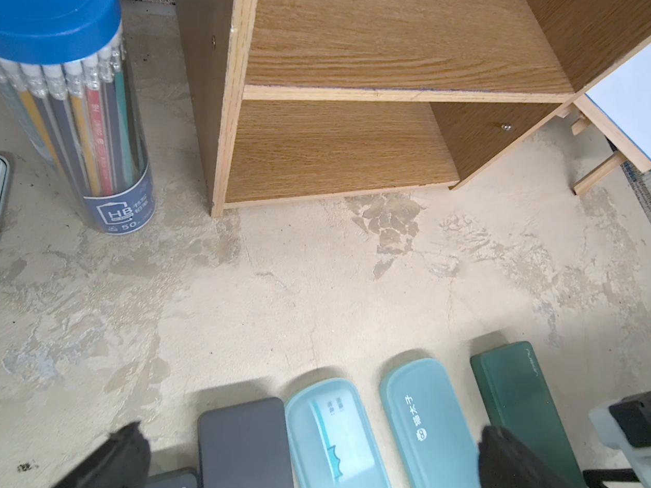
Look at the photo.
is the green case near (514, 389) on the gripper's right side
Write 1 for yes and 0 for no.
1
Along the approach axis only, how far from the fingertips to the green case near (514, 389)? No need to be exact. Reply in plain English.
For the fingertips to be even with the green case near (514, 389), the arm must advance 0.20 m.
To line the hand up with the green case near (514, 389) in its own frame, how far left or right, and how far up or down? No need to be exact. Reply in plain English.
Aligning the claw with the green case near (514, 389) in the end effector's frame takes 0.21 m to the right and 0.20 m down.
